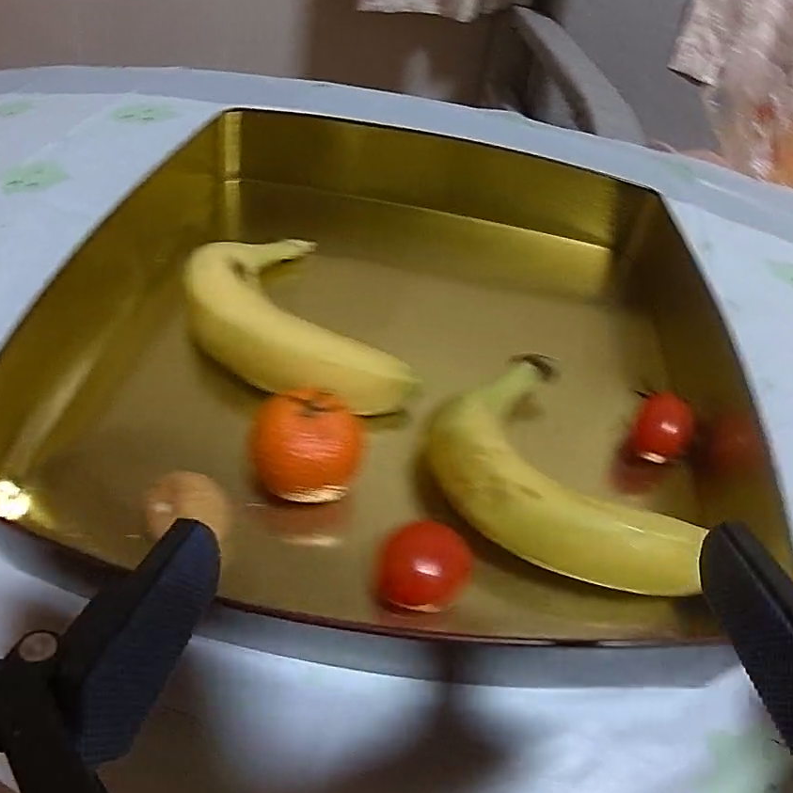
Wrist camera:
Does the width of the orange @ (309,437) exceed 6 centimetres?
no
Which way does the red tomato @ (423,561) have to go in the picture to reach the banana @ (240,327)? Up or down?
up
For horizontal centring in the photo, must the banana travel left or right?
right
